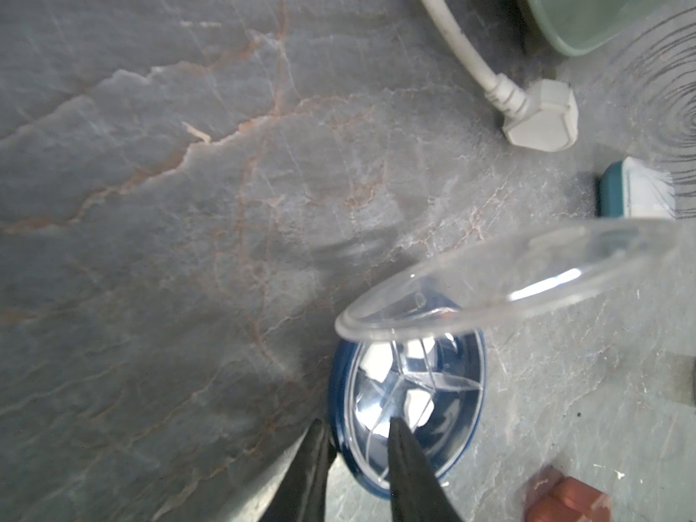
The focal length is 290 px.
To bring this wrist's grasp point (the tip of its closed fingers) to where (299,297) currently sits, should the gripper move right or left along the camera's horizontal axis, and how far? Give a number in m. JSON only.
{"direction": "left", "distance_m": 0.020}

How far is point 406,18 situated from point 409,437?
0.501ft

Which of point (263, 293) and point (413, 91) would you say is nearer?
point (263, 293)

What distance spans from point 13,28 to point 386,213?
0.356 ft

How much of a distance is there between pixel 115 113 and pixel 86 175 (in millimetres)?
17

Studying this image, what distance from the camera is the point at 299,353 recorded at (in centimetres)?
10.0

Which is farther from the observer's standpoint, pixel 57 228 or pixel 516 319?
pixel 516 319

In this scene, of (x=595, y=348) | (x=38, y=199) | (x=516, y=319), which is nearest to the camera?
(x=38, y=199)

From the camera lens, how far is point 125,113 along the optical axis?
7.8cm

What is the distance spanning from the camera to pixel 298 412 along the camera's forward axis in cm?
10.0

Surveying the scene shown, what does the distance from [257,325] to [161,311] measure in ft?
0.085

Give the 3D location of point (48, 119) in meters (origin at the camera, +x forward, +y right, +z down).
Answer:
(0.071, -0.070, -0.031)

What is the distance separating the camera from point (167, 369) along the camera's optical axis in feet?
0.267

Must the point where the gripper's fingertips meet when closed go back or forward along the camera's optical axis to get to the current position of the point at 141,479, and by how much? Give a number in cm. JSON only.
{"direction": "back", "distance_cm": 1.7}

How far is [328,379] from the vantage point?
0.105m

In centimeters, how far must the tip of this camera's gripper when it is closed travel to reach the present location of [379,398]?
2.0

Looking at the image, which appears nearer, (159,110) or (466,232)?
(159,110)

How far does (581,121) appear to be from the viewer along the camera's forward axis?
0.697ft

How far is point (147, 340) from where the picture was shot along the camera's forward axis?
7.9 centimetres

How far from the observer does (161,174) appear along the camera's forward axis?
0.082m

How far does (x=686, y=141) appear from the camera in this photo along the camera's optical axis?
366 mm

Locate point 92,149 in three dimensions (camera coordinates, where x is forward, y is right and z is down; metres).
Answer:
(0.074, -0.063, -0.026)

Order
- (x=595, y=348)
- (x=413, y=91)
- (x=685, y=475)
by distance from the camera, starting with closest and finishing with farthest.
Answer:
(x=413, y=91) < (x=595, y=348) < (x=685, y=475)

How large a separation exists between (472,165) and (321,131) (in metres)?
0.085

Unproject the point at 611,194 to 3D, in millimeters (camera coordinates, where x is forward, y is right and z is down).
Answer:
(211, 197, -47)

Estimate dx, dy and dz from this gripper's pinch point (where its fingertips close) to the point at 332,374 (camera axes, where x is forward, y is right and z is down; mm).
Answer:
(10, -9, -13)

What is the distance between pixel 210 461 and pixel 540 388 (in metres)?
0.186
